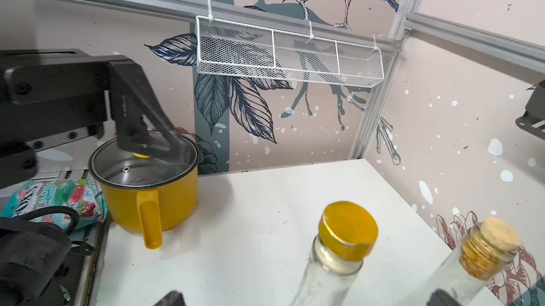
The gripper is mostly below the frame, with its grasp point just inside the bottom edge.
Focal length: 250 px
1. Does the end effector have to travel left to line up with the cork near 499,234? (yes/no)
no
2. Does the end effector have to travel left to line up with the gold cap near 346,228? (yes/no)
no
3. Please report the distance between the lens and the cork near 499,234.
about 15.6 cm
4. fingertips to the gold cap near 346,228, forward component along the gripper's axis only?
about 3.1 cm
